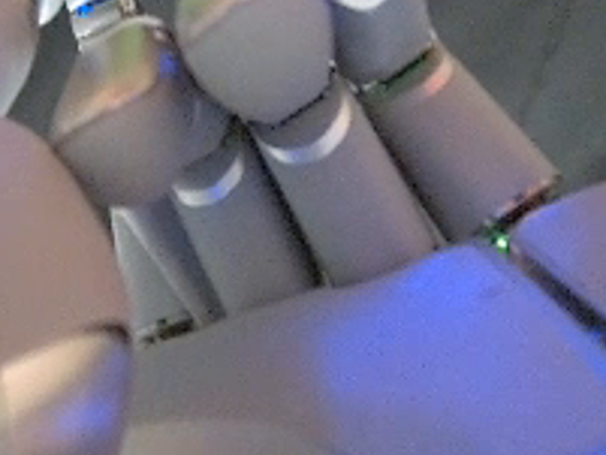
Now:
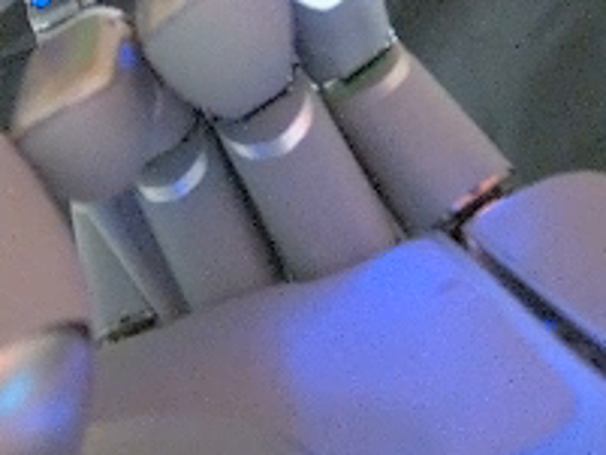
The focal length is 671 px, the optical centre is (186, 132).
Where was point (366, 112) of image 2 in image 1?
moved
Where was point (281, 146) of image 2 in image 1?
moved
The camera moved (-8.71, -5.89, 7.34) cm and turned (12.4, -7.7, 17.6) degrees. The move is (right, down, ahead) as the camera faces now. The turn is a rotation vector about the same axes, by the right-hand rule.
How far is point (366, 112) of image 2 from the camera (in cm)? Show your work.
Match in image 1: it moved, so can't triangulate
Depth by eye ≈ 9.9 cm
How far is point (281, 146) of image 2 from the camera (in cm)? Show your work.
Match in image 1: it moved, so can't triangulate
Depth by eye ≈ 9.3 cm
